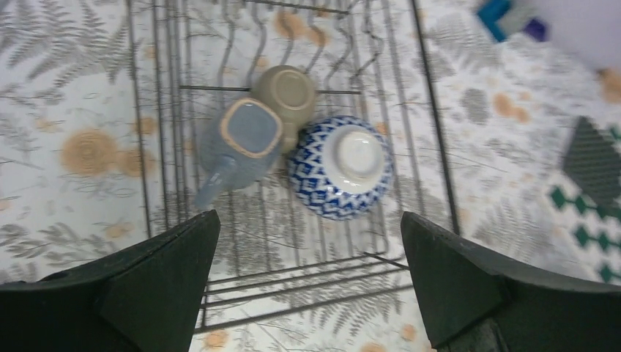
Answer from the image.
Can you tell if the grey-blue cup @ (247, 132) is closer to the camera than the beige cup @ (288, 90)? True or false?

True

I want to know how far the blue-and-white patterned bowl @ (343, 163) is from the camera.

29cm

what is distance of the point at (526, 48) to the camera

55cm

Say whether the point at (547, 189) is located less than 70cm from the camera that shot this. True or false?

True

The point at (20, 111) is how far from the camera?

28cm

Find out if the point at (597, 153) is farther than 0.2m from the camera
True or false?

True

